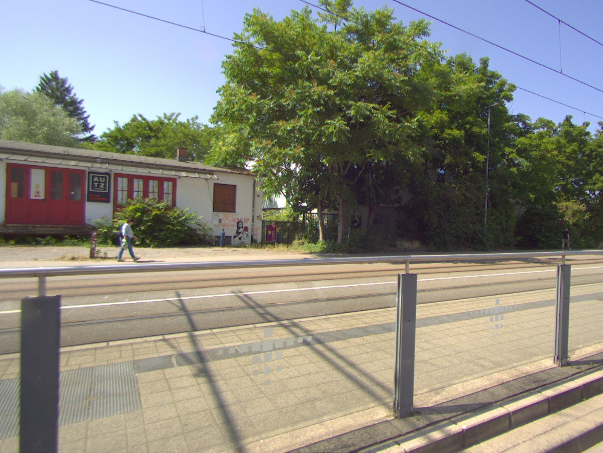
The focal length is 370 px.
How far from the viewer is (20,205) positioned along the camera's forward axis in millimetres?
18088

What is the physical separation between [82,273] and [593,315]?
11.7m

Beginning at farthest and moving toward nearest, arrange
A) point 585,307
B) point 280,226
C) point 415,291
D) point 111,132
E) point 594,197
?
point 111,132, point 594,197, point 280,226, point 415,291, point 585,307

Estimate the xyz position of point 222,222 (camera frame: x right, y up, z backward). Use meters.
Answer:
(-4.67, 0.24, -22.36)

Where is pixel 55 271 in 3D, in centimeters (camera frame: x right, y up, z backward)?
(-696, -124, -1102)

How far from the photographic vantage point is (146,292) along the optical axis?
7.38m

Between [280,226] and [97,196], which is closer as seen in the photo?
[97,196]

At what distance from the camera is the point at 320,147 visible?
1533 cm

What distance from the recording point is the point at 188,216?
19.8 meters

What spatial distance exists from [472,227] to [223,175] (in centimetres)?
1647

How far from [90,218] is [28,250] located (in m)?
4.37

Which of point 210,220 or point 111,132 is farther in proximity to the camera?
point 111,132

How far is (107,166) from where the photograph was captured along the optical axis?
60.5 feet

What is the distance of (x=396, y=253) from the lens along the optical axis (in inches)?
745

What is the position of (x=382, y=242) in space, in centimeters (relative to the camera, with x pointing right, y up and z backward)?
(473, -93, -2140)

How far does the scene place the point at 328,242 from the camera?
65.2ft

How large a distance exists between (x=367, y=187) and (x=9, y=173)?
17.1 meters

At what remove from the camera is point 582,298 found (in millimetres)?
6297

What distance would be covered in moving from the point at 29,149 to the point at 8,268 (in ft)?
28.7

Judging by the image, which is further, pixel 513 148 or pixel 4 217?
pixel 513 148

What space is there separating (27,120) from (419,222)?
38105 mm

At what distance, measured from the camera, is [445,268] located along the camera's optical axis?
11.9 metres

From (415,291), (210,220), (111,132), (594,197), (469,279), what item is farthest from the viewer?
(111,132)
